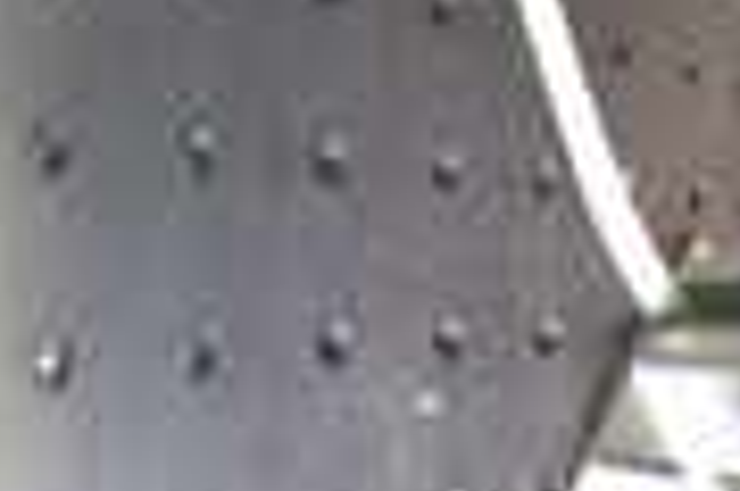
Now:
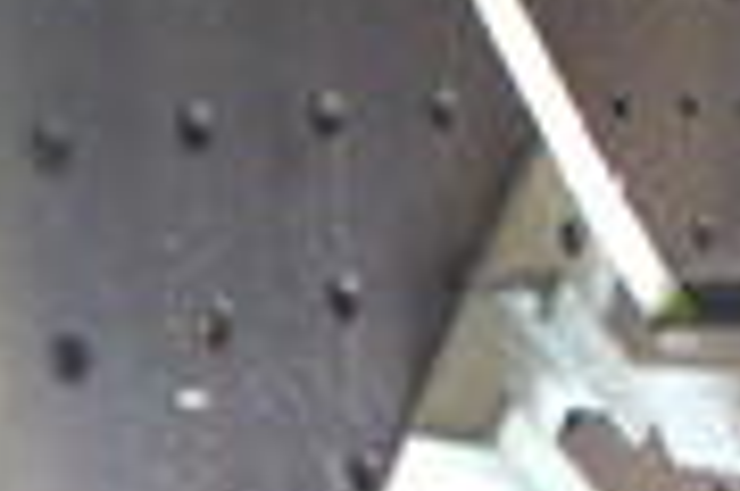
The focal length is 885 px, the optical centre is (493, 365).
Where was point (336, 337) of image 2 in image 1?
[538, 370]
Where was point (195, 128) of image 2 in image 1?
[442, 171]
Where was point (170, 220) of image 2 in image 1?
[420, 246]
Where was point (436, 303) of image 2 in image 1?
[612, 355]
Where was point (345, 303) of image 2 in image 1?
[546, 343]
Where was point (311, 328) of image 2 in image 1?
[520, 359]
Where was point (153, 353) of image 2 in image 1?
[398, 358]
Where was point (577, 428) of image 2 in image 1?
hidden
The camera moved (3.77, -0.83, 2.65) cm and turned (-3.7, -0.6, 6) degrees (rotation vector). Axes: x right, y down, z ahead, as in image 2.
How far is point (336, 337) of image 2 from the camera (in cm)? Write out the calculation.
Match in image 1: (538, 370)
Lens distortion: small
With the camera's turn undone = (538, 370) rotated by (3.7, 0.6, -6) degrees = (545, 308)
Parallax in x = 545 - 336 = 209 px
Pixels from centre = 545 - 493 = 52 px
Depth = (focal length * move right - pixels from centre * move ahead) / parallax = (885 * 3.77 - 52 * 2.65) / 209 = (3336.45 - 137.8) / 209 = 3198.65 / 209 = 15.3 cm
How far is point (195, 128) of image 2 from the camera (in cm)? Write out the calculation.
Match in image 1: (442, 171)
Lens distortion: too large to triangulate
Depth: about 14.1 cm
